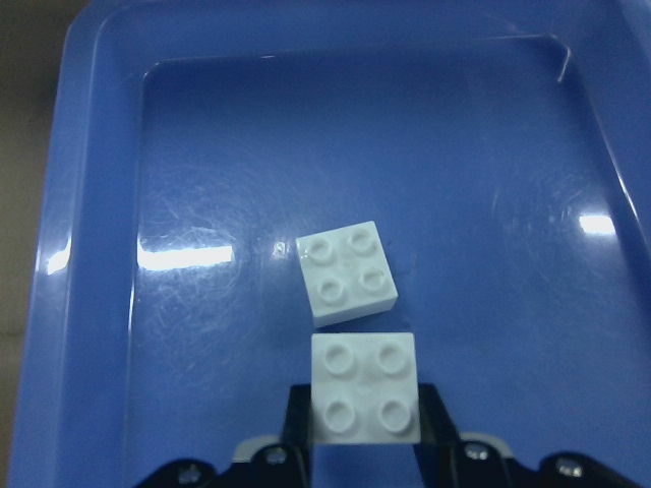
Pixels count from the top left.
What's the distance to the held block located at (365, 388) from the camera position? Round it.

Around 15 cm.

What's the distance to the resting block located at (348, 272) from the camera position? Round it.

Around 18 cm.

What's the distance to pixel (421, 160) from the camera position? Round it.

Around 22 cm.

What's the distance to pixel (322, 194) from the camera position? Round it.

Around 21 cm.

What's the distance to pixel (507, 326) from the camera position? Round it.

Around 19 cm.

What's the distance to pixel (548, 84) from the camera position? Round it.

Around 24 cm.

